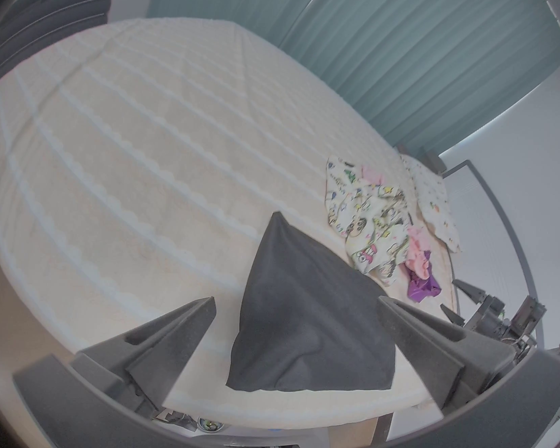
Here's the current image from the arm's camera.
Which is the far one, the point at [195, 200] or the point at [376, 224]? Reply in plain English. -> The point at [376, 224], it's more distant.
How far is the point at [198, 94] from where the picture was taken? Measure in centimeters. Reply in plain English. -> I'd estimate 30.3 cm.
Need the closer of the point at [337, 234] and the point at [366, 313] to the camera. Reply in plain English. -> Looks like the point at [366, 313].
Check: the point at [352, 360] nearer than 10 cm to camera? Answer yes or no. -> No
